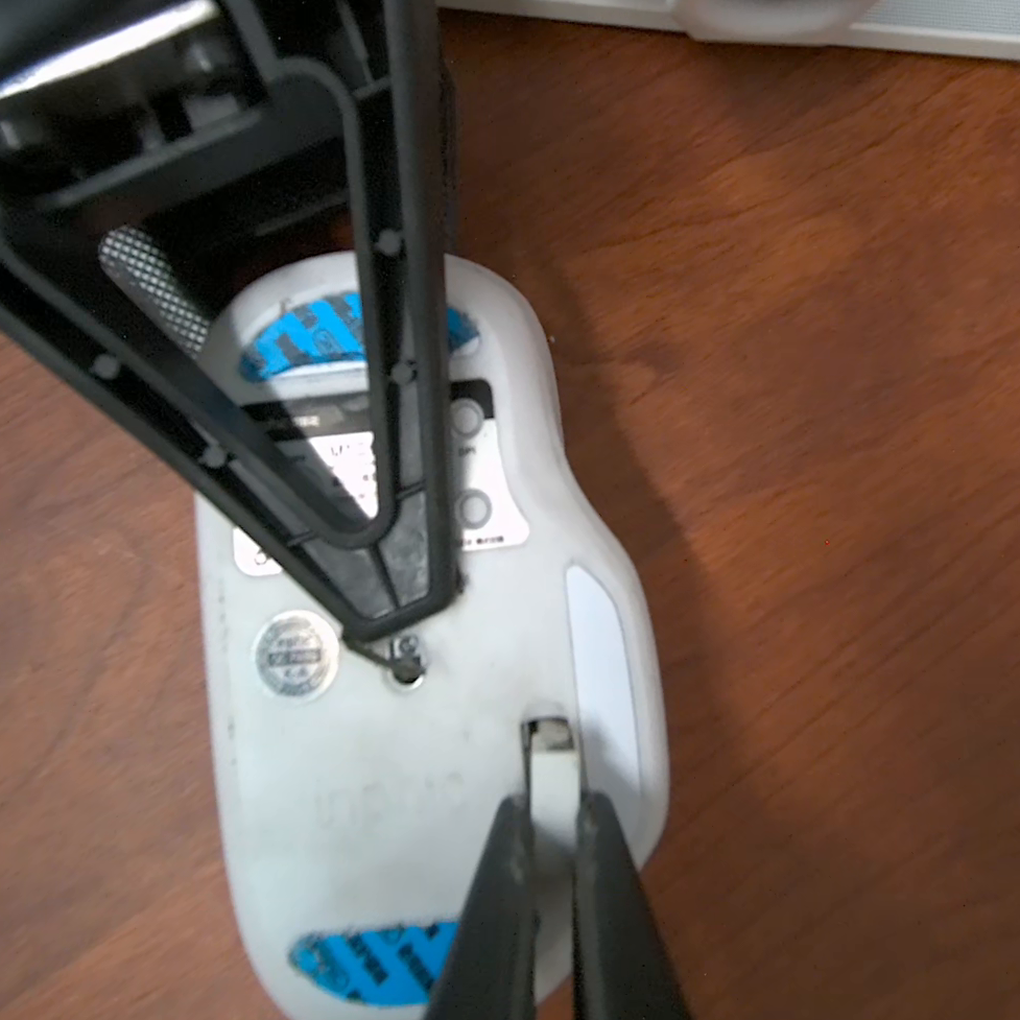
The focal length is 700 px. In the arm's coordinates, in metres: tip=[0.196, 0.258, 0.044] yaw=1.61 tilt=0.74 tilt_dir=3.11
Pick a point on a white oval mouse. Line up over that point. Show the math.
White oval mouse: at (375, 800)
Where the gripper would land: (570, 841)
Gap right in the picture: about -0.027 m
Gap up in the picture: about 0.004 m
Picture right, in the arm's axes = (cos(yaw), sin(yaw)) = (cos(1.61), sin(1.61)) = (-0.039, 0.999)
Picture up, in the arm's axes = (-sin(yaw), cos(yaw)) = (-0.999, -0.039)
Move = gap right * picture right + gap up * picture up = -0.027 * (-0.039, 0.999) + 0.004 * (-0.999, -0.039) = (-0.003, -0.027) m
Target = tip + move = (0.196, 0.258) + (-0.003, -0.027) = (0.193, 0.231) m
Length of the move = sqrt((-0.003)^2 + (-0.027)^2) = 0.027 m
Lined up before the move (within 0.02 m)? 0.027 >= 0.02, so no
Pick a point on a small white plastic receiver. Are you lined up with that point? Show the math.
Small white plastic receiver: at (547, 767)
Where the gripper would land: (570, 841)
Gap right in the picture: about -0.003 m
Gap up in the picture: about 0.009 m
Picture right, in the arm's axes = (cos(yaw), sin(yaw)) = (cos(1.61), sin(1.61)) = (-0.039, 0.999)
Picture up, in the arm's axes = (-sin(yaw), cos(yaw)) = (-0.999, -0.039)
Move = gap right * picture right + gap up * picture up = -0.003 * (-0.039, 0.999) + 0.009 * (-0.999, -0.039) = (-0.009, -0.003) m
Target = tip + move = (0.196, 0.258) + (-0.009, -0.003) = (0.187, 0.255) m
Length of the move = sqrt((-0.009)^2 + (-0.003)^2) = 0.009 m
Lined up (within 0.02 m)? 0.009 < 0.02, so yes
